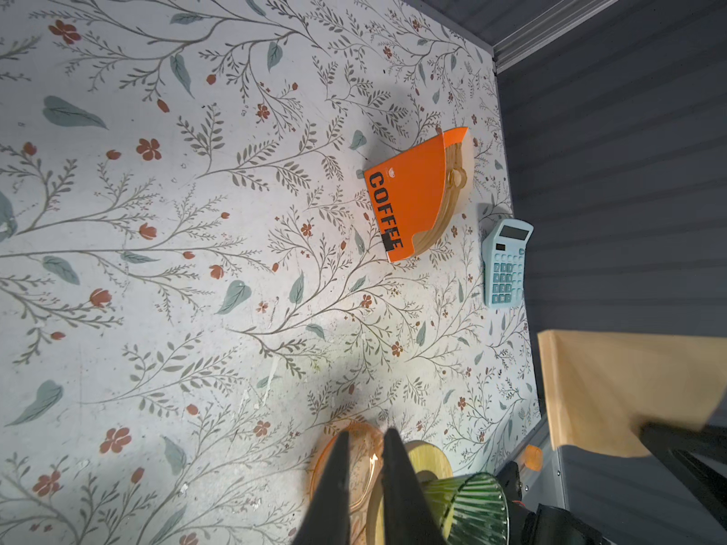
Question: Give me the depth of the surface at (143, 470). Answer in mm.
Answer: 224

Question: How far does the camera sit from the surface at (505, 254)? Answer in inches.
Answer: 21.2

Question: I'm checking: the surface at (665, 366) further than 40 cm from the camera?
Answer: nope

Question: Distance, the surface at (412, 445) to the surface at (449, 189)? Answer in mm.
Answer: 230

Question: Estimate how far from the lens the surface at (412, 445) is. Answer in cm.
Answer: 26.4

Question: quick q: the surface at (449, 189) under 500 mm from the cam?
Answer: yep

